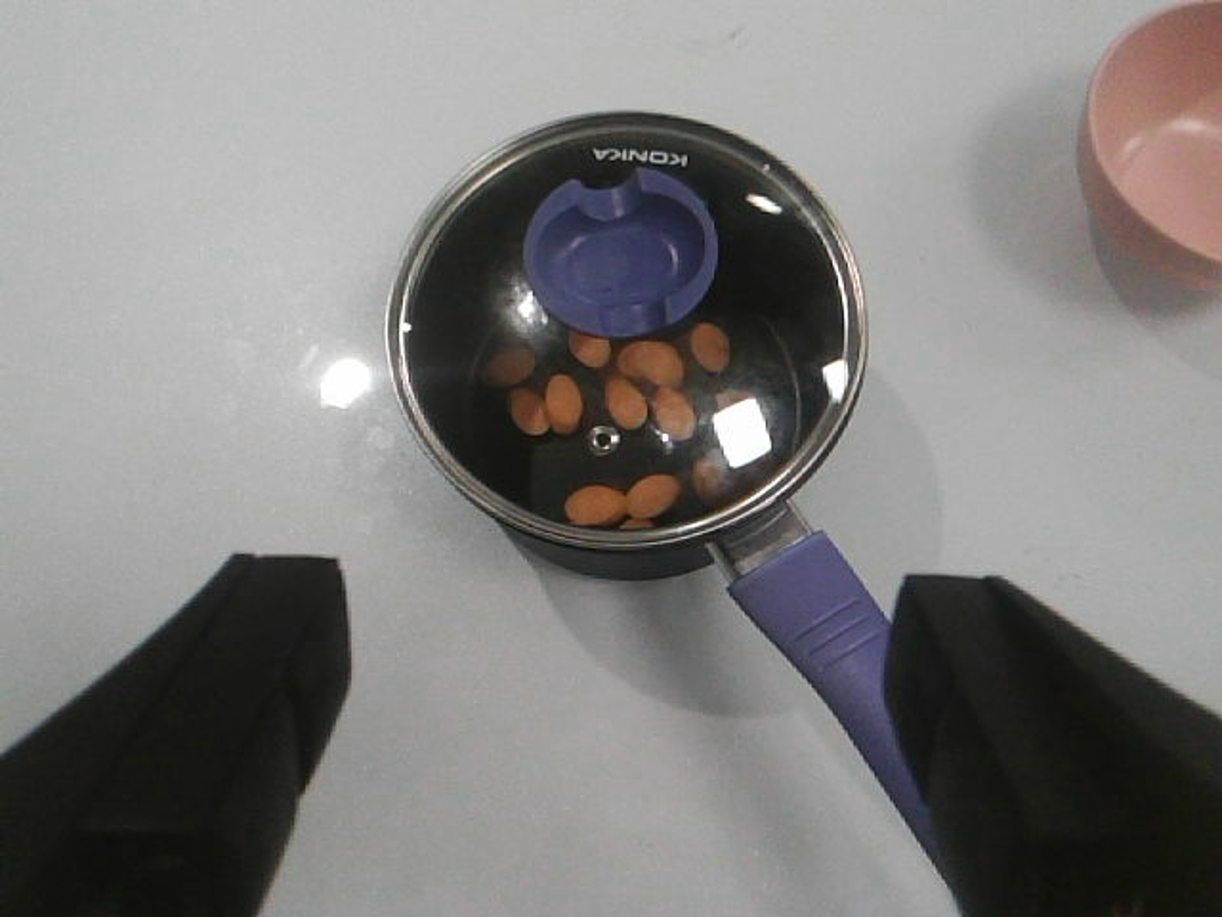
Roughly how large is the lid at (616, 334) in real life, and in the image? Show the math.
Actual span: about 17.1 cm
Edge pixels: (418, 434), (834, 226)
Span in the image = sqrt((834 - 418)^2 + (434 - 226)^2) = 465 px
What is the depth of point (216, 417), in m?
0.43
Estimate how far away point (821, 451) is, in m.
0.32
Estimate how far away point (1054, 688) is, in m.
0.09
